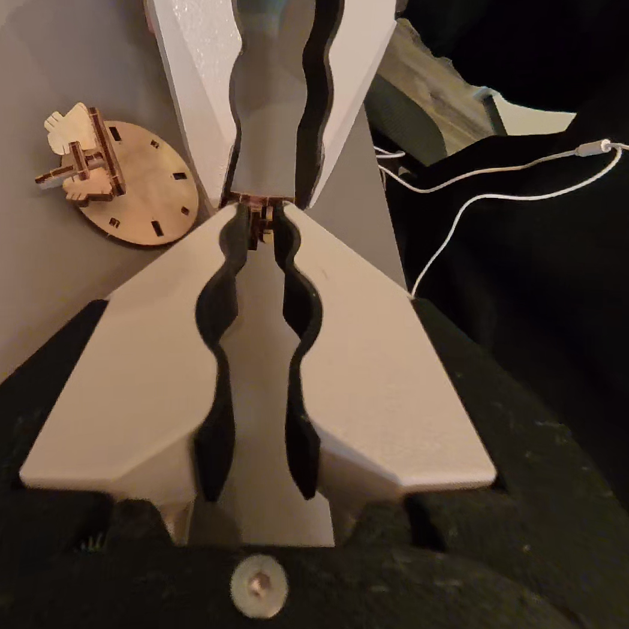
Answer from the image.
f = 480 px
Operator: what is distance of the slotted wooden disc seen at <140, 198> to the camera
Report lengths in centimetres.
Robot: 17.0 cm
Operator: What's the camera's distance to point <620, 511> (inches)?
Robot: 2.7 in
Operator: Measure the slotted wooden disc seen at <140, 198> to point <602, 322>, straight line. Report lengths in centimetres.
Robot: 22.6 cm
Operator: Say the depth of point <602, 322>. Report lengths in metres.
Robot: 0.256 m
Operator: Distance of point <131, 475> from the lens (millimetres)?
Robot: 65 mm
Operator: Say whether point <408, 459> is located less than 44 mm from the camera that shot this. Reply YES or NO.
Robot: NO
